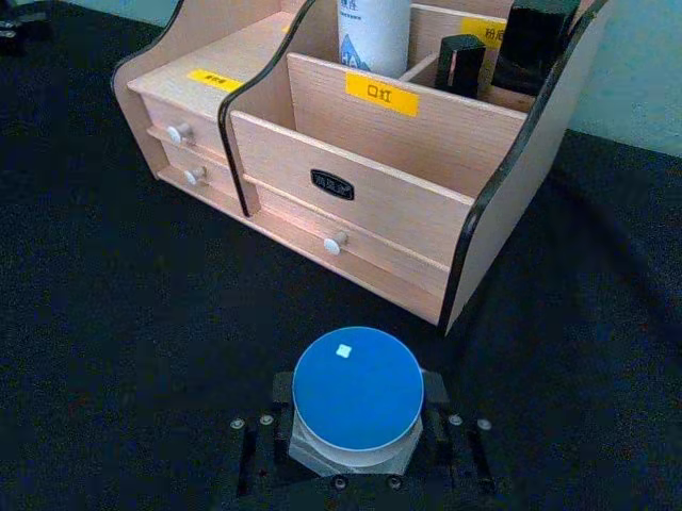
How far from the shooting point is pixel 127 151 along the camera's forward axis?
0.394 meters

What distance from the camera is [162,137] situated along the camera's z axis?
12.80 inches

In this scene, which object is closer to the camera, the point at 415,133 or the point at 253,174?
the point at 415,133

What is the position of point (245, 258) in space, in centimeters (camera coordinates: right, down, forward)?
(-6.5, 0.2, 29.5)

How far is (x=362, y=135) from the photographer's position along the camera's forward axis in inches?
10.93

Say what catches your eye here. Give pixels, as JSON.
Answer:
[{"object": "blue lid", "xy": [358, 388]}]

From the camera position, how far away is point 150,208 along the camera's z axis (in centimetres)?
33.7

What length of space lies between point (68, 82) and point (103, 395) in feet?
1.447

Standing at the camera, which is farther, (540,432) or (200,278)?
(200,278)

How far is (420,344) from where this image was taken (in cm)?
24.2

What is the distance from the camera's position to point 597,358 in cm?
22.9

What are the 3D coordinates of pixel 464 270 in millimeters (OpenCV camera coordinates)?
(60, 7, 200)

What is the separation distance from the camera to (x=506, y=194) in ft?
0.682

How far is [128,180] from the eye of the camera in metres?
0.364

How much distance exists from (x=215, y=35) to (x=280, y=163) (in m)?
0.172

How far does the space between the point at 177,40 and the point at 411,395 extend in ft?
1.044

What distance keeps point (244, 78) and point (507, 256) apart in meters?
0.223

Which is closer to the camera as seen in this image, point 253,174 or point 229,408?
point 229,408
